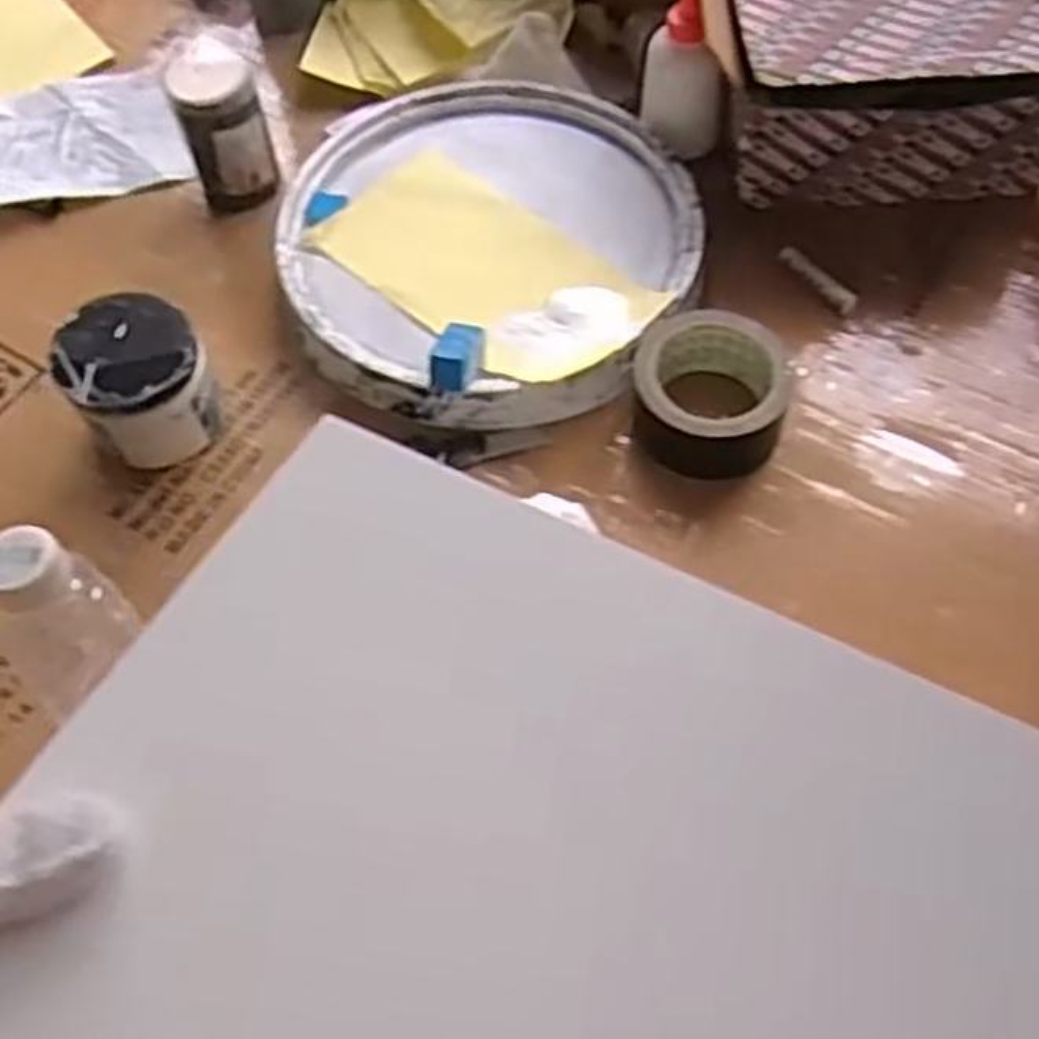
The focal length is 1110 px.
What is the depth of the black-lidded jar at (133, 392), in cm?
69.8
